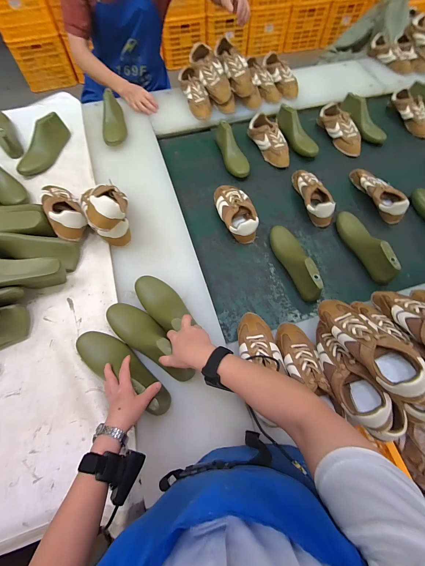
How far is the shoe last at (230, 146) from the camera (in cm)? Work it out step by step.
Edges: (219, 122), (246, 177)
Real span across the line of sight ≈ 22.1 cm
Span in pixels = √((246 - 219)² + (177 - 122)²) = 61 px
Focal length ≈ 260 px
Distance from the camera = focal length · real span / span in pixels = 260 · 22.1 / 61 = 94.2 cm
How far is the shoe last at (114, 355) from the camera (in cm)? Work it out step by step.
Edges: (78, 337), (170, 402)
Real span across the line of sight ≈ 24.2 cm
Span in pixels = √((170 - 78)² + (402 - 337)²) = 113 px
Distance from the camera = focal length · real span / span in pixels = 260 · 24.2 / 113 = 55.7 cm
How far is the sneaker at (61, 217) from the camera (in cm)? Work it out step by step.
Edges: (50, 185), (77, 242)
Real span across the line of sight ≈ 17.4 cm
Span in pixels = √((77 - 50)² + (242 - 185)²) = 63 px
Distance from the camera = focal length · real span / span in pixels = 260 · 17.4 / 63 = 71.8 cm
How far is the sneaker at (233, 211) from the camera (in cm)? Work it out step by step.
Edges: (222, 185), (252, 242)
Real span across the line of sight ≈ 20.4 cm
Span in pixels = √((252 - 222)² + (242 - 185)²) = 64 px
Distance from the camera = focal length · real span / span in pixels = 260 · 20.4 / 64 = 82.9 cm
